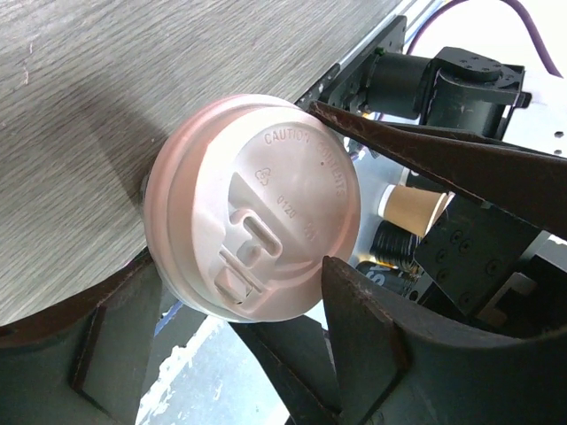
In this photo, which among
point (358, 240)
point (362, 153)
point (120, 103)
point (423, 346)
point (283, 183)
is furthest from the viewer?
point (358, 240)

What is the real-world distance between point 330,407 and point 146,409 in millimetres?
207

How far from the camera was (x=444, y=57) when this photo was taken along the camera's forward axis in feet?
1.22

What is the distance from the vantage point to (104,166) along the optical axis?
182 mm

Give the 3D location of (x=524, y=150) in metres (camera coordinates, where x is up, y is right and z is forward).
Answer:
(0.018, 0.070, 0.118)

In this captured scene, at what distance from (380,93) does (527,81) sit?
125mm

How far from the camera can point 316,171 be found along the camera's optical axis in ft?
0.48

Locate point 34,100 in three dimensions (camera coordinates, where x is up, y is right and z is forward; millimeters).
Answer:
(45, -99, 143)

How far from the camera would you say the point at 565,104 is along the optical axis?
0.33 m

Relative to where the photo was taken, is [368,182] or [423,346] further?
[368,182]

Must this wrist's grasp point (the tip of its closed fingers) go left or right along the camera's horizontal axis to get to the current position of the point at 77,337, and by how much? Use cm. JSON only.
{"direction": "left", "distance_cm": 2.3}

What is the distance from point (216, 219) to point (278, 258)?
3.0 centimetres

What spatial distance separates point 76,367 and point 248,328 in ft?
0.29

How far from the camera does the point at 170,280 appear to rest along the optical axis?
129mm

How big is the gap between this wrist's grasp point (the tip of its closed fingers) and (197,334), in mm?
191

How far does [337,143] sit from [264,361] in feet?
0.30

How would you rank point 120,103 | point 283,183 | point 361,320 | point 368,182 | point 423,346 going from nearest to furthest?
point 423,346 → point 361,320 → point 283,183 → point 120,103 → point 368,182

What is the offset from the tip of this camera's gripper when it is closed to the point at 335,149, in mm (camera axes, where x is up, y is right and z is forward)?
(43, 36, 2)

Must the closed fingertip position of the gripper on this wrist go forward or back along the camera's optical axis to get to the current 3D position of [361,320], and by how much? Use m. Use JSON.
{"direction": "back", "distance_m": 0.049}

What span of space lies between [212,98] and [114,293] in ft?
0.55

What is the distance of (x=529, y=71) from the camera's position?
1.193 feet

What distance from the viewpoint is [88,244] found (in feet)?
0.62

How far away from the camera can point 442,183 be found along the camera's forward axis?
0.13 meters

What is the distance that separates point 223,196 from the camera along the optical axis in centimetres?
12.6

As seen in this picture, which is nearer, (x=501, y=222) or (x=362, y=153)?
(x=501, y=222)

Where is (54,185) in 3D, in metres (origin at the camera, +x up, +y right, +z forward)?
(0.012, -0.103, 0.162)

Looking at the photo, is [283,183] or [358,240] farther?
[358,240]
